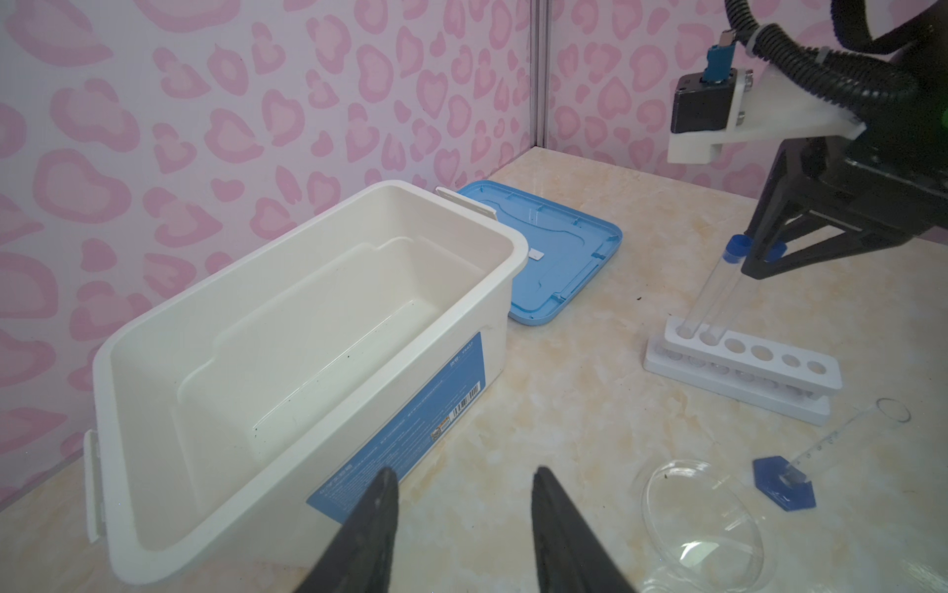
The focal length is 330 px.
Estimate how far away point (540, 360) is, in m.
0.411
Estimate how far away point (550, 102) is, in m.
0.795
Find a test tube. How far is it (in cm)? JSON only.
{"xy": [738, 245], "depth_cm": 26.7}
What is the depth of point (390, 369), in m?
0.223
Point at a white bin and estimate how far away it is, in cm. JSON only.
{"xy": [252, 381], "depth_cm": 38.3}
